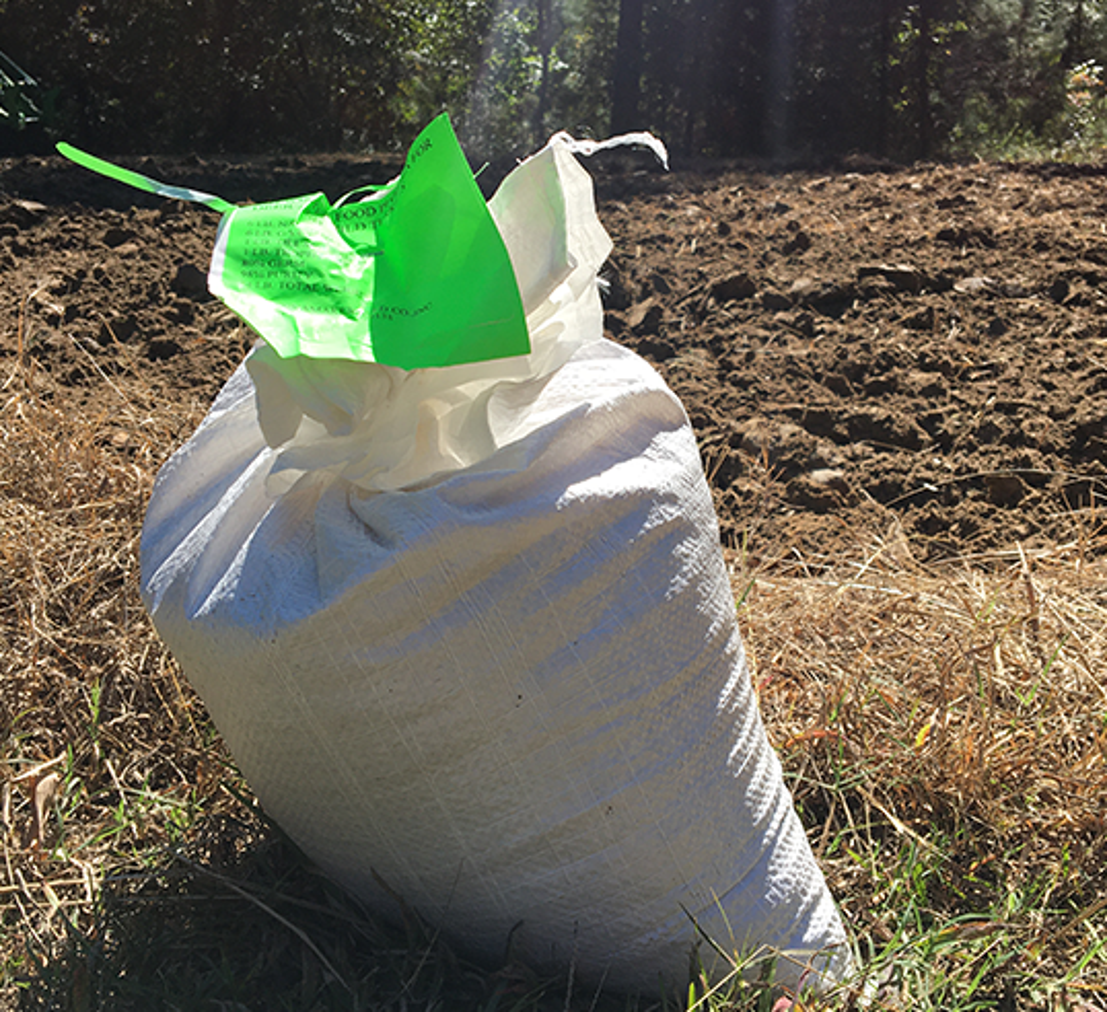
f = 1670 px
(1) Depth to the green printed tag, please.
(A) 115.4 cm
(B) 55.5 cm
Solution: A
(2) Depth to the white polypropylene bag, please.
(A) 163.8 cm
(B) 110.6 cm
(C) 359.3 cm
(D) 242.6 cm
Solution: B
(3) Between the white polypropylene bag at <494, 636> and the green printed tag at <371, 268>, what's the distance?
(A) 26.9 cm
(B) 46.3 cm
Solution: A
